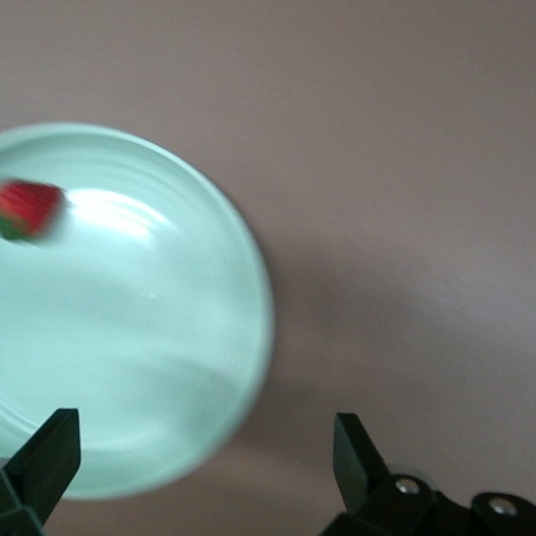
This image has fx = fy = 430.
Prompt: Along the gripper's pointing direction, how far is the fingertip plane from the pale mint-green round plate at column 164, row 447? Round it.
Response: 7 cm

